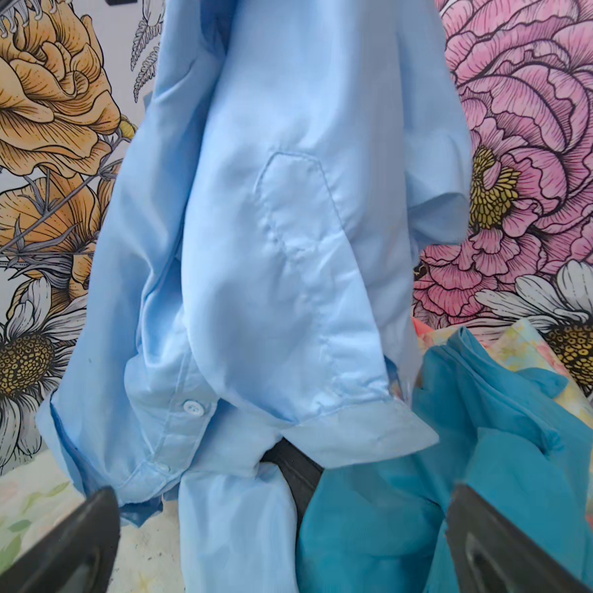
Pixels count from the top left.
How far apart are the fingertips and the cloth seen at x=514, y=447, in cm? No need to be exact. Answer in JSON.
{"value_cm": 24}
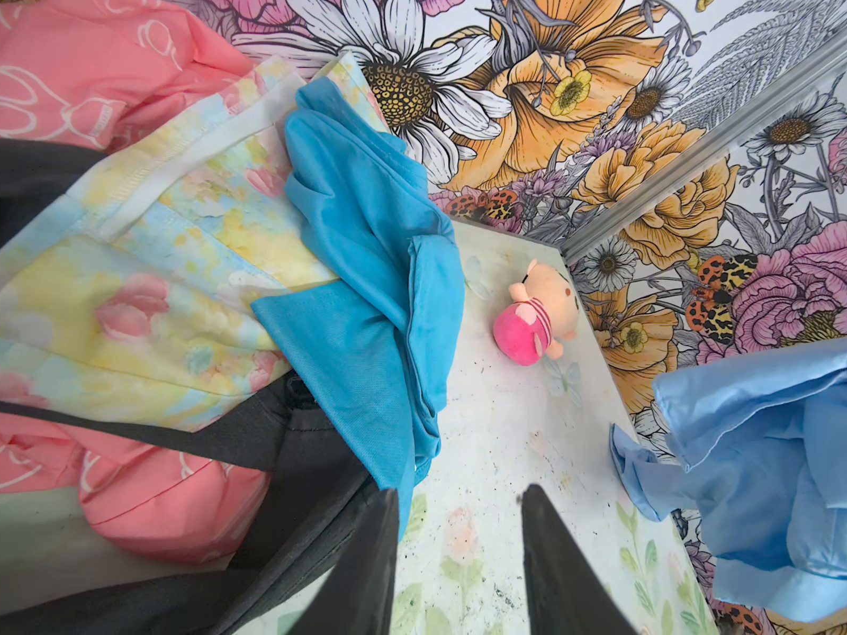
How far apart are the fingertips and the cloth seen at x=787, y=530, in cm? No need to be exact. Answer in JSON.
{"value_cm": 43}
